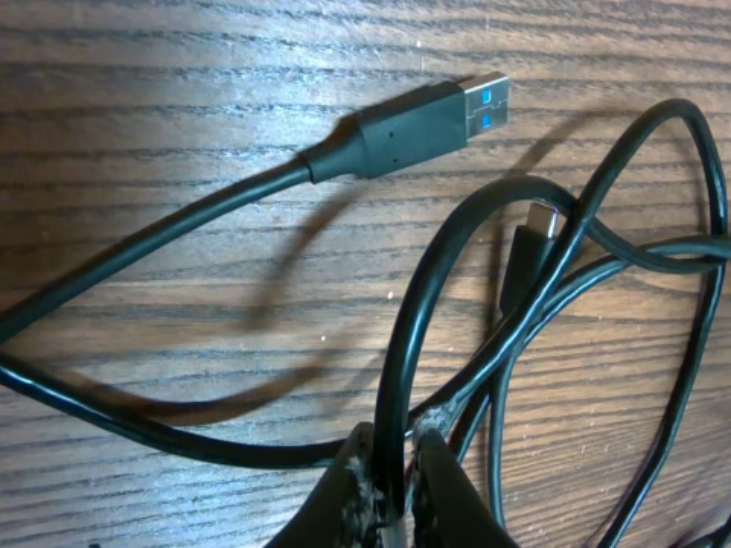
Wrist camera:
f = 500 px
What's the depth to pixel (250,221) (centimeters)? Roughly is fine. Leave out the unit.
11
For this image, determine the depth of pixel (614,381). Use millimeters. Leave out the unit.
169
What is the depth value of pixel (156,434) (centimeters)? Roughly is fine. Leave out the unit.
11
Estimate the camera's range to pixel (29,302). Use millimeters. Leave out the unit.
93
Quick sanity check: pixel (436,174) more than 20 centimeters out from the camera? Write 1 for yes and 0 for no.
0
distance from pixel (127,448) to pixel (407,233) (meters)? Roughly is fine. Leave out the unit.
0.08
